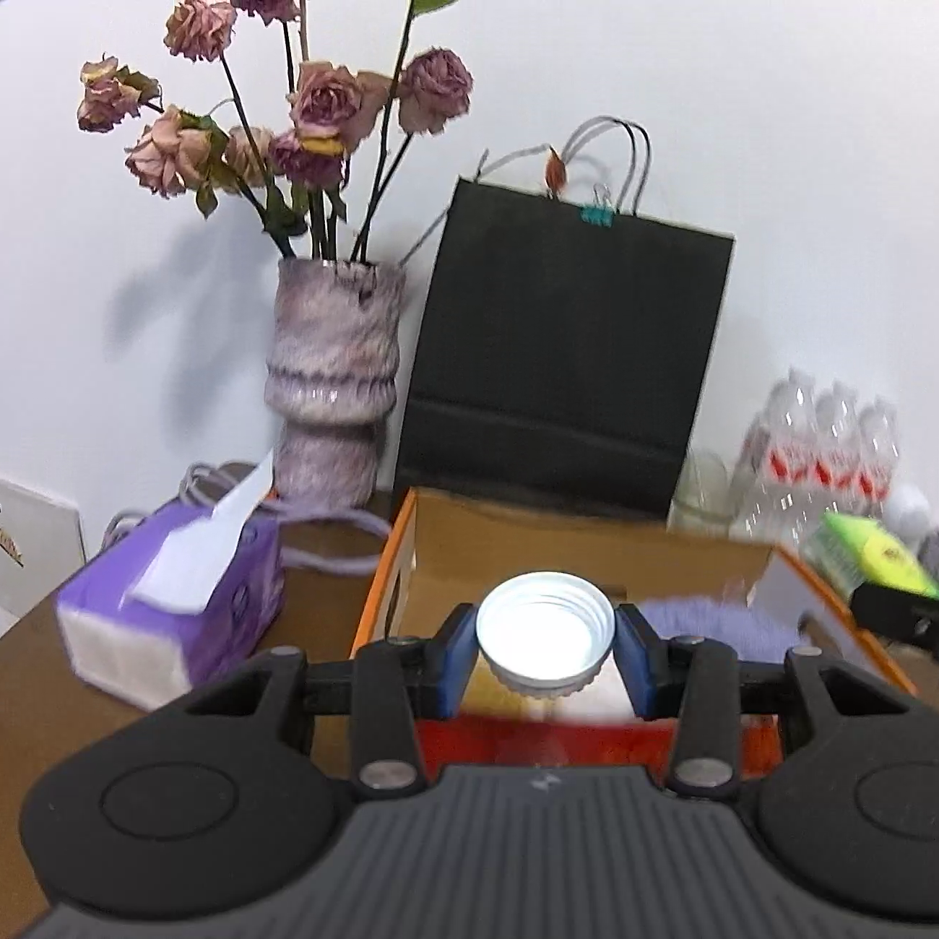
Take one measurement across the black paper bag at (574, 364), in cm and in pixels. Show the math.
Real size: about 25.1 cm
Edges: (420, 331), (699, 392)
Apparent size = sqrt((699 - 420)^2 + (392 - 331)^2) = 286 px
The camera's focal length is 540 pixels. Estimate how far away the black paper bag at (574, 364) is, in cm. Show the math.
Depth = focal length * real size / apparent size = 540 * 25.1 / 286 = 47.4 cm
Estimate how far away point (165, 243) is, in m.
0.51
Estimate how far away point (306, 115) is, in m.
0.29
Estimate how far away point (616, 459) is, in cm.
48.8
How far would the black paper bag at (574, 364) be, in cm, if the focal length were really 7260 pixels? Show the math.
Depth = focal length * real size / apparent size = 7260 * 25.1 / 286 = 637.2 cm
